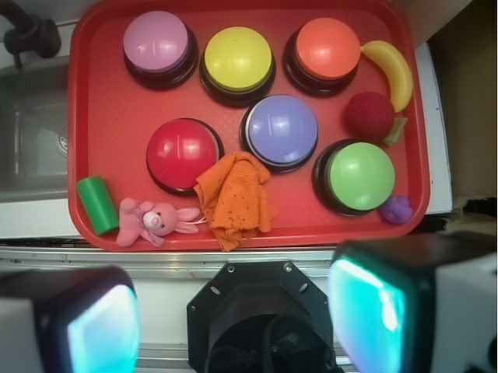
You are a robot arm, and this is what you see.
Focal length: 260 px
the red button physical width = 7.9 cm
the strawberry grip opening = 6.4 cm
dist the strawberry at (369, 115) to the red button at (180, 154) = 20.0 cm
